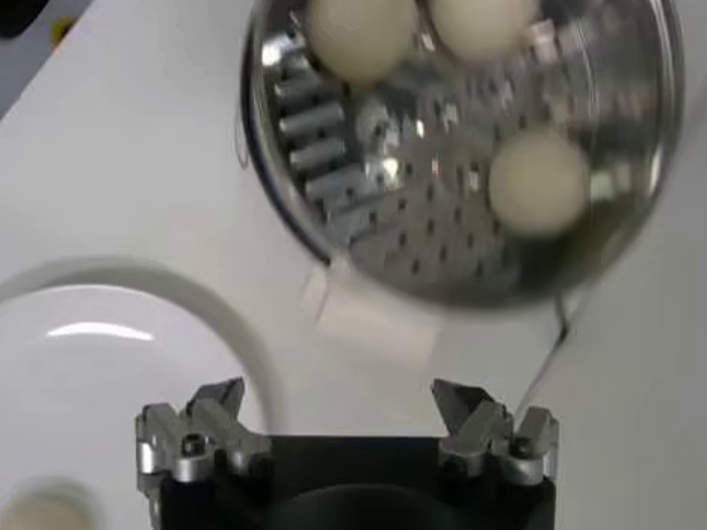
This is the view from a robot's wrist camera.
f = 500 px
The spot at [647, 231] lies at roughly 59.8 centimeters from the camera.
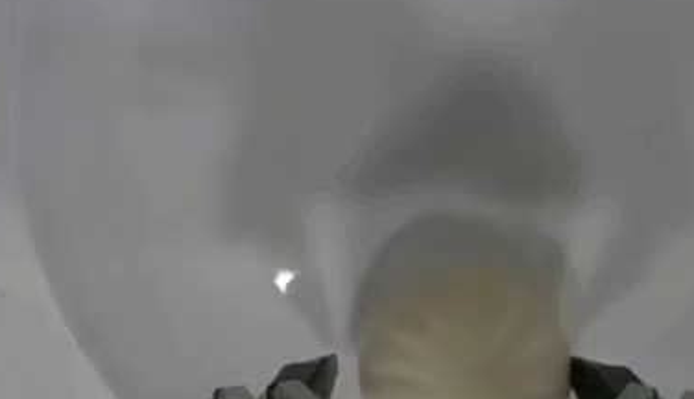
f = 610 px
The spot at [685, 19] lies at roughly 22.2 centimeters from the camera.
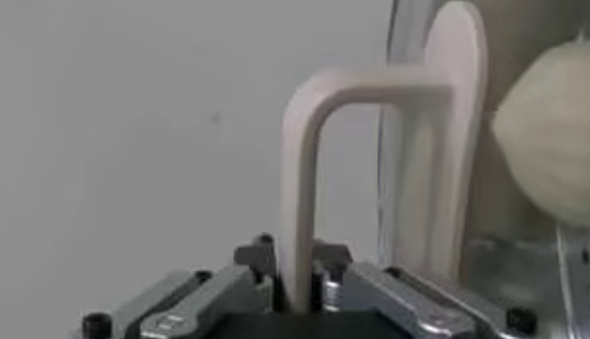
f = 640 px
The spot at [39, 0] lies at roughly 44.1 centimeters from the camera.
